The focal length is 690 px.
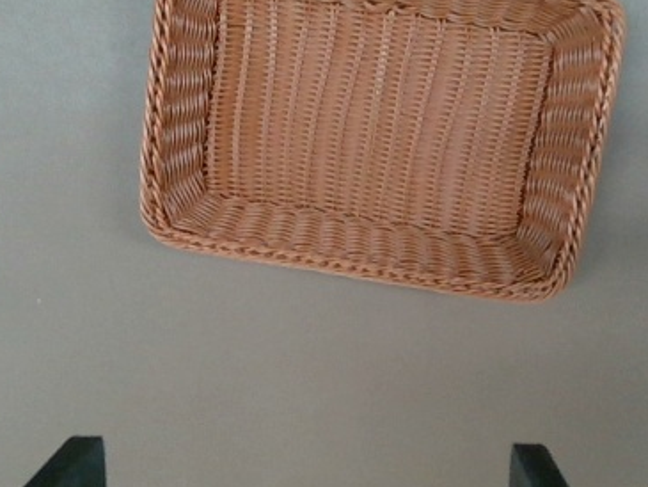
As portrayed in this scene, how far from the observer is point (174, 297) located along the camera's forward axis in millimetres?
623

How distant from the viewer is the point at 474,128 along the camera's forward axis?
0.569 metres

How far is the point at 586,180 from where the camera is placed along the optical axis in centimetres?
51.5

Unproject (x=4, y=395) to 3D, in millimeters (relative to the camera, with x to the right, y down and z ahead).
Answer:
(-297, 141, 655)

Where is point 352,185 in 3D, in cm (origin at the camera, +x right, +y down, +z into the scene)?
(2.5, -5.0, 58.8)

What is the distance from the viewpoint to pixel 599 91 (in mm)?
499

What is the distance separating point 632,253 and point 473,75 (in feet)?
0.693

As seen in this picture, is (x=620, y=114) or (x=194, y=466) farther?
(x=194, y=466)

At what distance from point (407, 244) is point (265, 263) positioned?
0.414 feet

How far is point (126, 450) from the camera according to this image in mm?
662

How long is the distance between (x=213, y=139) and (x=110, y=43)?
115 mm

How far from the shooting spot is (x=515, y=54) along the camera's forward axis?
0.552 m

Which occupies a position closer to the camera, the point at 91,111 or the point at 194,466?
the point at 91,111

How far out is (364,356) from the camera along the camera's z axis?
24.70 inches

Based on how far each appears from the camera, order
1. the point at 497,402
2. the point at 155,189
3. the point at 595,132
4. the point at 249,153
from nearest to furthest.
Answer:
the point at 595,132
the point at 155,189
the point at 249,153
the point at 497,402

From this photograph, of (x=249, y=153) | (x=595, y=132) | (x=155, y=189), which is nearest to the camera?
(x=595, y=132)

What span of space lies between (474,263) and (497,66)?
0.536 ft

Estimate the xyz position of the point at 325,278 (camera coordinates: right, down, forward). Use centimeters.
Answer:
(0.2, 3.0, 61.2)

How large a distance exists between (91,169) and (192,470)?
295 millimetres

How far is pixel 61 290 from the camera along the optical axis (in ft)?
2.057

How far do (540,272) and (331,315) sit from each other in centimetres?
18.8

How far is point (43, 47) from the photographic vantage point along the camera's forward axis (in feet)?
1.891

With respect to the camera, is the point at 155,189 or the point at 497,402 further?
the point at 497,402
